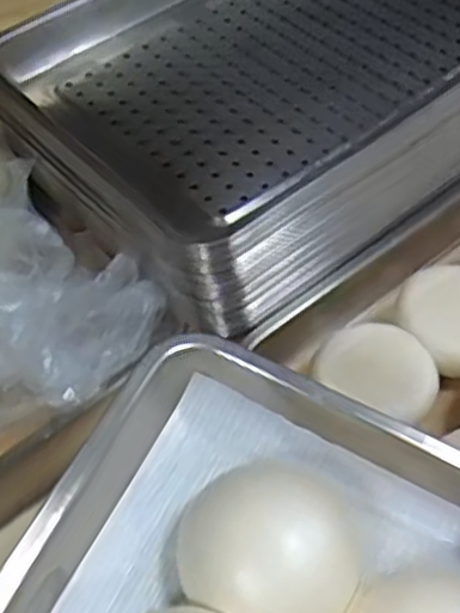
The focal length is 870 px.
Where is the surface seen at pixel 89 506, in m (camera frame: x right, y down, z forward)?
(-0.081, 0.115, 0.523)

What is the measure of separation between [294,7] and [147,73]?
0.192m

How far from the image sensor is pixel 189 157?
82.3cm

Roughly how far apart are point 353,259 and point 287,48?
26.5 cm

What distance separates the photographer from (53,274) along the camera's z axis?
0.768 m

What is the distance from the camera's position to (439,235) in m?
0.864

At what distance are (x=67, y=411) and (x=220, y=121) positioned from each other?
315mm

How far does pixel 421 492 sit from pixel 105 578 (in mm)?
198

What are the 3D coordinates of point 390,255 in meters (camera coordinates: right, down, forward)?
(0.156, -0.050, 0.842)

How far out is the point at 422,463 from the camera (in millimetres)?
539

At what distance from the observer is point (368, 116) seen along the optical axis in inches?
33.38

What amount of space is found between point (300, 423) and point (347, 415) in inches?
1.34

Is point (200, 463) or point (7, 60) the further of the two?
point (7, 60)

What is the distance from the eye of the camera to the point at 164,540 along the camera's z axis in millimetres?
543

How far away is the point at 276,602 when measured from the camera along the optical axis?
48.5cm

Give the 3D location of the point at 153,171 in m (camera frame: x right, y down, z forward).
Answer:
(-0.069, -0.123, 0.799)

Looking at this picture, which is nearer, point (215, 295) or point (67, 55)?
point (215, 295)

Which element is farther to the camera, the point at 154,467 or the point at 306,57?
the point at 306,57

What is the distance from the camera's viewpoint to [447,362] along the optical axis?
723 millimetres

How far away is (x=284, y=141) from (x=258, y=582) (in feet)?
1.521

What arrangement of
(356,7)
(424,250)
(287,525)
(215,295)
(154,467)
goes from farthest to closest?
1. (356,7)
2. (424,250)
3. (215,295)
4. (154,467)
5. (287,525)

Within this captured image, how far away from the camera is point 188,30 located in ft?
3.154

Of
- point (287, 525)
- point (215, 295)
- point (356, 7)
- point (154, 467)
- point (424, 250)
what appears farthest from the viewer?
point (356, 7)
